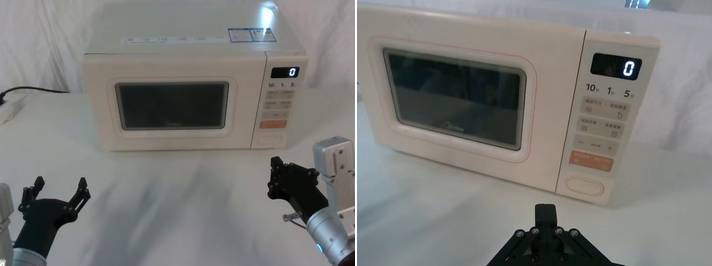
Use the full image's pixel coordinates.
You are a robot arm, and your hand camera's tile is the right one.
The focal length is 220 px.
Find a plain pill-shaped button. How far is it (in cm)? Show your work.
Position in the image: (584, 186)
Edge pixels: (565, 181), (603, 190)
Size in the image = √((603 − 565)² + (190 − 181)²) = 39 px
Actual size ≈ 5.7 cm
Distance from the camera = focal length × actual size ÷ size in the image = 220 × 5.7 ÷ 39 = 32.2 cm
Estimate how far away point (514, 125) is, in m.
0.321
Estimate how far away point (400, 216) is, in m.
0.297
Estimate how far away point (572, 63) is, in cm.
25.6
